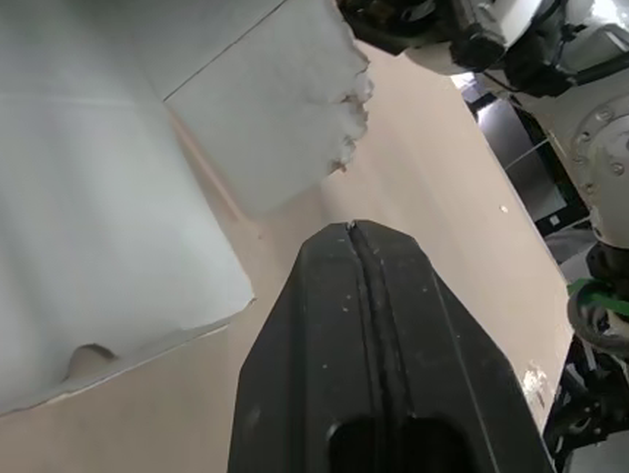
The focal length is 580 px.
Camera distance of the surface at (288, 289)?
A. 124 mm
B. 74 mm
B. 74 mm

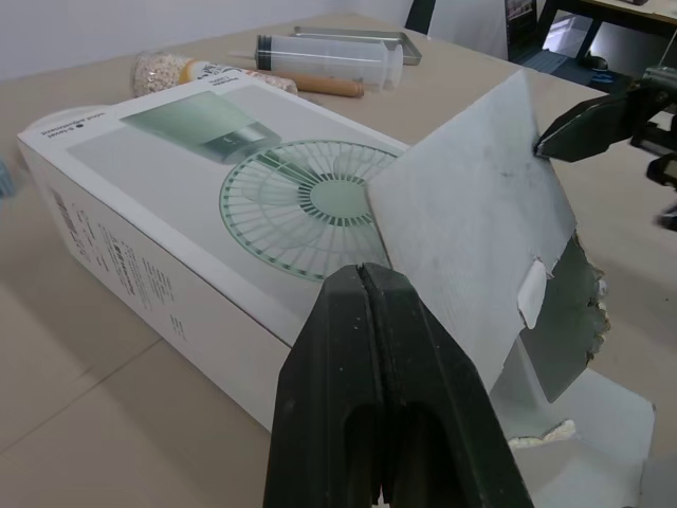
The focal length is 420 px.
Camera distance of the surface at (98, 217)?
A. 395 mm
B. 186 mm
B. 186 mm

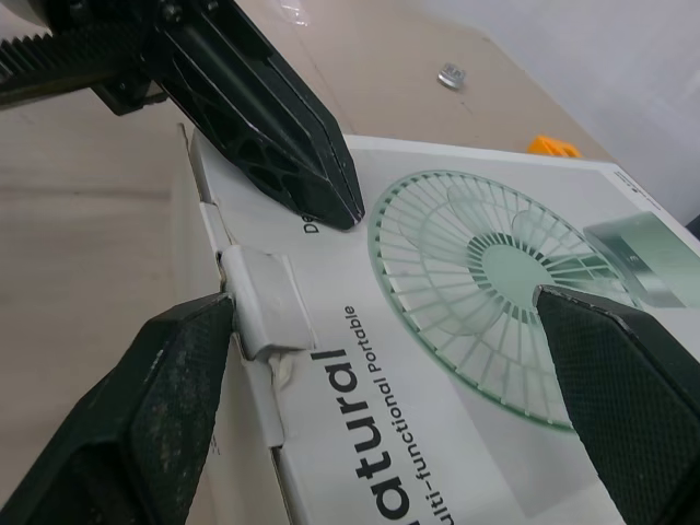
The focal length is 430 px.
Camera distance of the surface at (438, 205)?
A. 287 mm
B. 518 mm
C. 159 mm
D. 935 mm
C. 159 mm

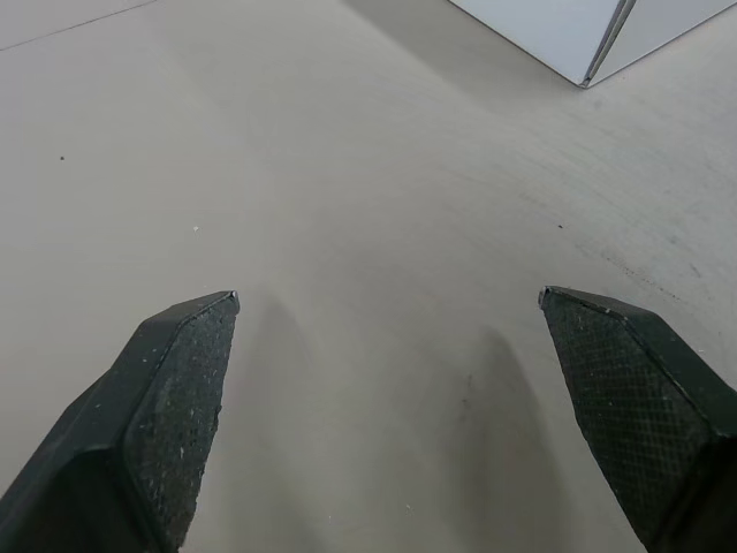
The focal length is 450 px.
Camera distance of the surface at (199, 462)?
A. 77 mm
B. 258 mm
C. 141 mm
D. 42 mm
A. 77 mm

